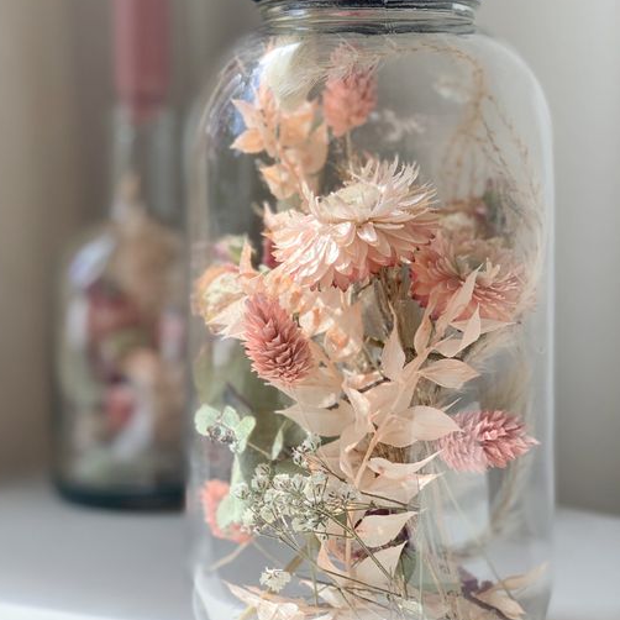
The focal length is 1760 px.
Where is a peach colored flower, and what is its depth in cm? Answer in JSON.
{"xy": [356, 227], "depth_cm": 52.8}
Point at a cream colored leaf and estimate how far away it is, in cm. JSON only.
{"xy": [416, 426], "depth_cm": 53.8}
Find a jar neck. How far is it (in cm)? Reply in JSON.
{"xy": [371, 8], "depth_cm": 55.4}
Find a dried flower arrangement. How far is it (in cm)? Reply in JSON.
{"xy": [357, 385], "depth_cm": 54.6}
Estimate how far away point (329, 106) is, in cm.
58.1
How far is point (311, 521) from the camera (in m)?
0.538
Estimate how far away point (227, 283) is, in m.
0.573
